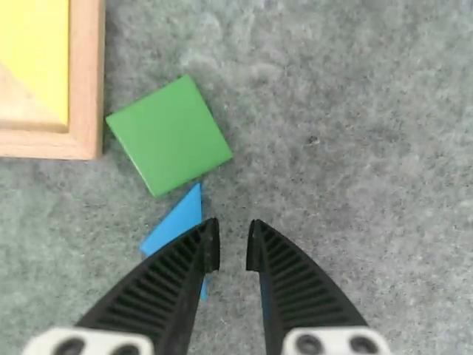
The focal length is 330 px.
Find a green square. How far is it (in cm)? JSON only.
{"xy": [168, 132], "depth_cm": 12.7}
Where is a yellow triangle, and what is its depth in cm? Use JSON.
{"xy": [33, 26], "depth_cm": 11.7}
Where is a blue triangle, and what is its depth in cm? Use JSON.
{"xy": [185, 217], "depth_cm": 13.1}
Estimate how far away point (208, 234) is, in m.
0.12
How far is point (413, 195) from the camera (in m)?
0.15
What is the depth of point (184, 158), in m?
0.13
